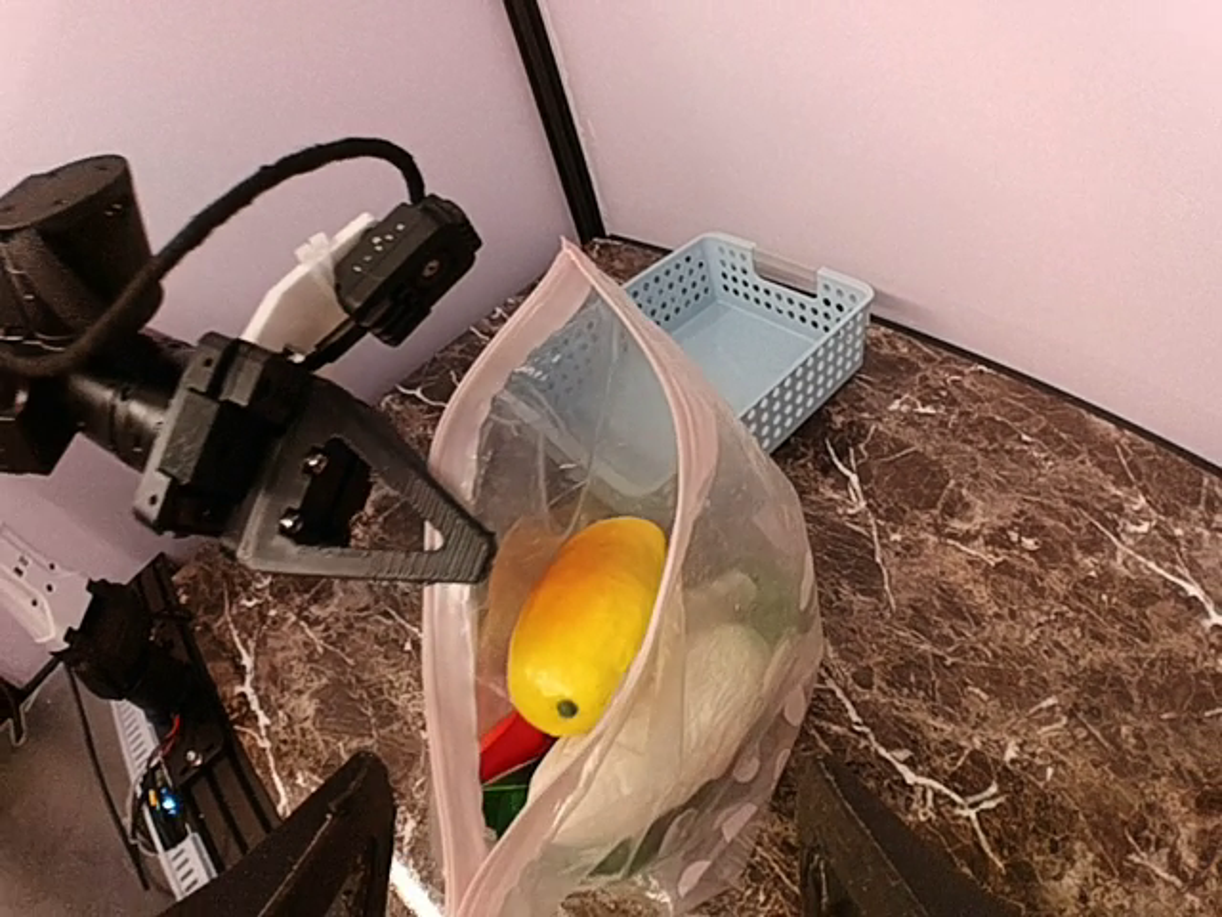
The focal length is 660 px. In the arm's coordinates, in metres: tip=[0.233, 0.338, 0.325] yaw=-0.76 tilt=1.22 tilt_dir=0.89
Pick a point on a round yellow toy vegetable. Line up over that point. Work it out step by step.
Round yellow toy vegetable: pixel (583, 621)
Spot straight below the gripper: (719, 911)
Gap right in the image ≈ -0.026 m
Gap up in the image ≈ 0.086 m
Image right, in the arm's axes = (cos(yaw), sin(yaw)) = (cos(-0.76), sin(-0.76)) = (0.725, -0.689)
Image up, in the arm's axes = (-sin(yaw), cos(yaw)) = (0.689, 0.725)
Move = gap right × image right + gap up × image up = -0.026 × (0.725, -0.689) + 0.086 × (0.689, 0.725) = (0.040, 0.080) m
Target = tip + move = (0.233, 0.338) + (0.040, 0.080) = (0.273, 0.418) m
Length of the move = √(0.040² + 0.080²) = 0.089 m
Lined up before the move (within 0.02 m)? 0.089 ≥ 0.02, so no
